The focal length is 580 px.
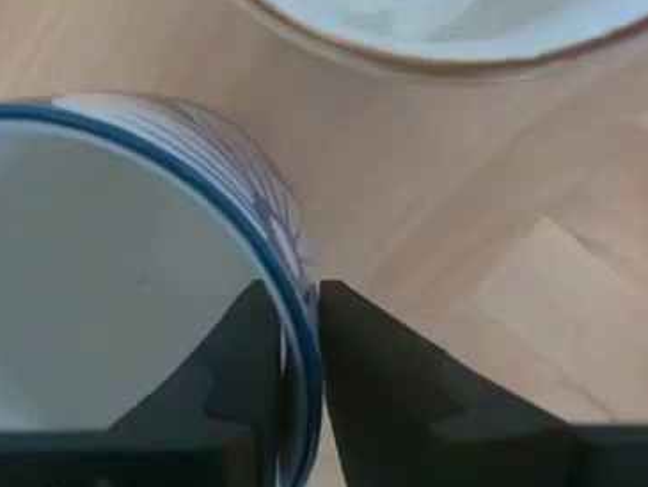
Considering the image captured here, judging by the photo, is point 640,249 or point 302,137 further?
point 640,249

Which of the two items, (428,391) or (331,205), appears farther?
(331,205)

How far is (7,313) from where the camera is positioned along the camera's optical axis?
0.398 ft

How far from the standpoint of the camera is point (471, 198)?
0.675 feet

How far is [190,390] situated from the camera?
0.064m

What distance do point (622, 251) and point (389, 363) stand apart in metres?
0.212

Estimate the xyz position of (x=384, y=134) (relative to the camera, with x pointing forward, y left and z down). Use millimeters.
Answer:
(201, -20, -38)

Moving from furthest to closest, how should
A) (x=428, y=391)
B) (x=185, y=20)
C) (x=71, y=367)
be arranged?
(x=185, y=20) → (x=71, y=367) → (x=428, y=391)

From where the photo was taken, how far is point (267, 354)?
0.248 ft

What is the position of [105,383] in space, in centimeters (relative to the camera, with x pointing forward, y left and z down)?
(12.7, 4.9, 3.2)

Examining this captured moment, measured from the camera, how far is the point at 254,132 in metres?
0.200

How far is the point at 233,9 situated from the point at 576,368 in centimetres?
20.5

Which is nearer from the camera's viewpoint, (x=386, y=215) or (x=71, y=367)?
(x=71, y=367)

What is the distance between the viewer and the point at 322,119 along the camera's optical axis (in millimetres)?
200

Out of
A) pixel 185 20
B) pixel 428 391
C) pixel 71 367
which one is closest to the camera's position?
pixel 428 391

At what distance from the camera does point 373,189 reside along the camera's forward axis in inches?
8.06

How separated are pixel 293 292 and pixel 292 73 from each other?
12.9 cm

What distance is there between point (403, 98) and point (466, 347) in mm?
119

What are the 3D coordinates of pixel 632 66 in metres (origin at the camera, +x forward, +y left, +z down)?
(0.197, -0.099, -0.057)

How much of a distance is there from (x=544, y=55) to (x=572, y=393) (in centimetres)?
21.9

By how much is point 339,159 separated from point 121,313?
97 mm

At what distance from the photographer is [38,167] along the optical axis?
0.115 metres

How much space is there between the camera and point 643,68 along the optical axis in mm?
197
